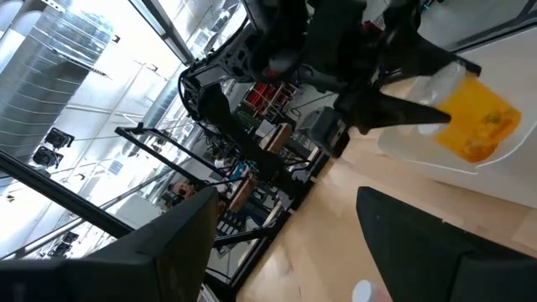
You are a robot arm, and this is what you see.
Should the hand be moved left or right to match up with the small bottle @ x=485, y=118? right
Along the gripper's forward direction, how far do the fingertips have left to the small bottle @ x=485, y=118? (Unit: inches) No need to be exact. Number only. 5
